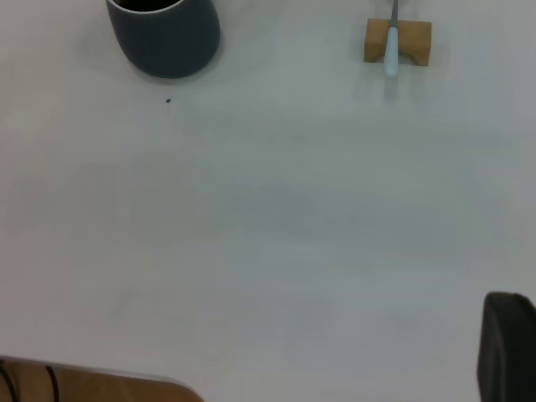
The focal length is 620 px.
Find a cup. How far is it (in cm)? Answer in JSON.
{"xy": [168, 30], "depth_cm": 54.1}
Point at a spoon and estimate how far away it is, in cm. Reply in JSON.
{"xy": [393, 51], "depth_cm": 56.9}
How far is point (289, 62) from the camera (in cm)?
59.6
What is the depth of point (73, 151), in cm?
54.9
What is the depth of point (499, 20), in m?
0.62
